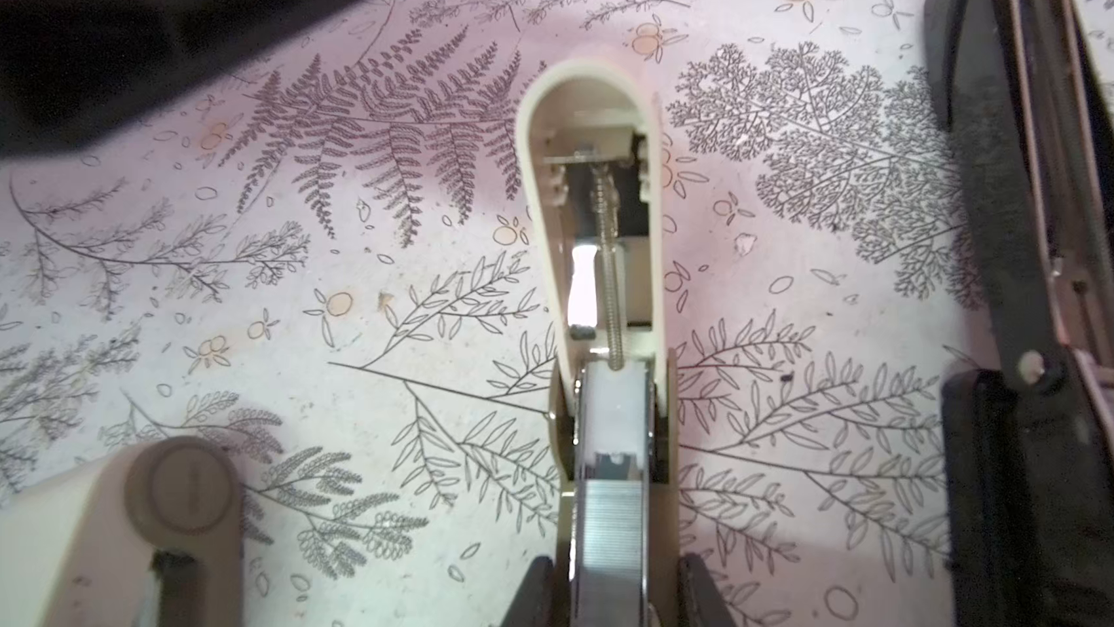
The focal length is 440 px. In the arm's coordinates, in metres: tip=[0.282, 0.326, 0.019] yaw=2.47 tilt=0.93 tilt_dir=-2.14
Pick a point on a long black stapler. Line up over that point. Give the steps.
Long black stapler: at (1104, 589)
Going straight down, the gripper lands at: (613, 582)
Error right in the picture: about 0.080 m
Error up in the picture: about -0.001 m
Picture right, in the arm's axes = (cos(yaw), sin(yaw)) = (cos(2.47), sin(2.47)) = (-0.783, 0.622)
Picture up, in the arm's axes = (-sin(yaw), cos(yaw)) = (-0.622, -0.783)
Move = error right * picture right + error up * picture up = 0.080 * (-0.783, 0.622) + (-0.001) * (-0.622, -0.783) = (-0.062, 0.051) m
Goal = tip + move = (0.282, 0.326) + (-0.062, 0.051) = (0.220, 0.377) m
Distance to move = sqrt((-0.062)^2 + 0.051^2) = 0.080 m
Already lined up (within 0.02 m)? 0.080 >= 0.02, so no
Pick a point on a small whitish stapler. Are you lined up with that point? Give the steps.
Small whitish stapler: at (117, 540)
Going straight down, the gripper lands at: (613, 582)
Error right in the picture: about -0.101 m
Error up in the picture: about 0.009 m
Picture right, in the arm's axes = (cos(yaw), sin(yaw)) = (cos(2.47), sin(2.47)) = (-0.783, 0.622)
Picture up, in the arm's axes = (-sin(yaw), cos(yaw)) = (-0.622, -0.783)
Move = error right * picture right + error up * picture up = -0.101 * (-0.783, 0.622) + 0.009 * (-0.622, -0.783) = (0.073, -0.070) m
Goal = tip + move = (0.282, 0.326) + (0.073, -0.070) = (0.355, 0.256) m
Distance to move = sqrt(0.073^2 + (-0.070)^2) = 0.101 m
Lined up (within 0.02 m)? 0.101 >= 0.02, so no
